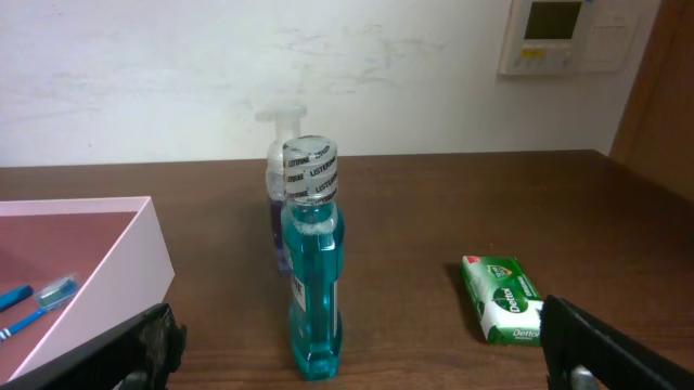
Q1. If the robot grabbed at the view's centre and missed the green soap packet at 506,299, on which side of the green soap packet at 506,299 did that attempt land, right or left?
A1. left

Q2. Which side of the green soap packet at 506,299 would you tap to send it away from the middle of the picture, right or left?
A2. left

